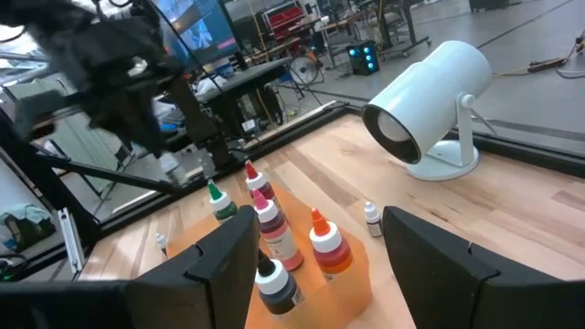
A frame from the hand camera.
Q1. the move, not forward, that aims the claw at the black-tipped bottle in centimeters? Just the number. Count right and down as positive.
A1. (-2.1, +13.6)

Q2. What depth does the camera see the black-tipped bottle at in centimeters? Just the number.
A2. 25.2

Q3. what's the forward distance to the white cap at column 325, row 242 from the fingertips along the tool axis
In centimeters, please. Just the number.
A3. 13.1

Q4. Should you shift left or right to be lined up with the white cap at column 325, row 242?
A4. right

